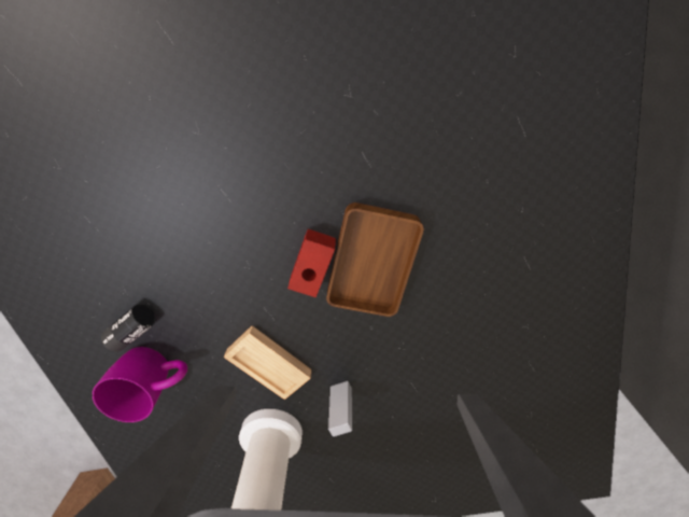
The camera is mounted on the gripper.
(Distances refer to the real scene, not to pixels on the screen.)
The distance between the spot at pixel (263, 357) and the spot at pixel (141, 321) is 155 mm.
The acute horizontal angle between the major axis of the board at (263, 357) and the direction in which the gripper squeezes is 43 degrees.
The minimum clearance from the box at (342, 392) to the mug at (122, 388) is 190 mm.
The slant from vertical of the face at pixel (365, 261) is 90 degrees.
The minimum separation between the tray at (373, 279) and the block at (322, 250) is 4 mm.
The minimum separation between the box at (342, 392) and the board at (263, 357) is 40 mm.
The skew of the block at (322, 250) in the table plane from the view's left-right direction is 70 degrees.
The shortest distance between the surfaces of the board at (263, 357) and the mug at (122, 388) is 47 mm.
